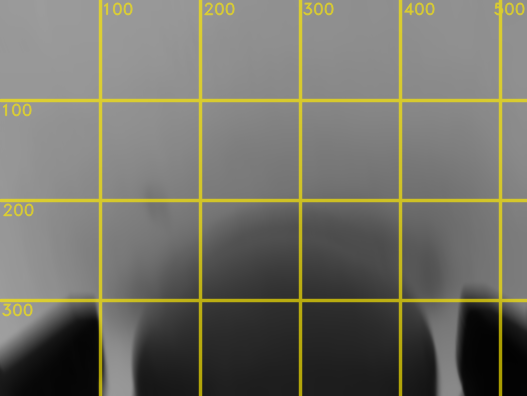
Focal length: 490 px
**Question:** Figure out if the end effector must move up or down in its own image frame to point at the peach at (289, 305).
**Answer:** The answer is up.

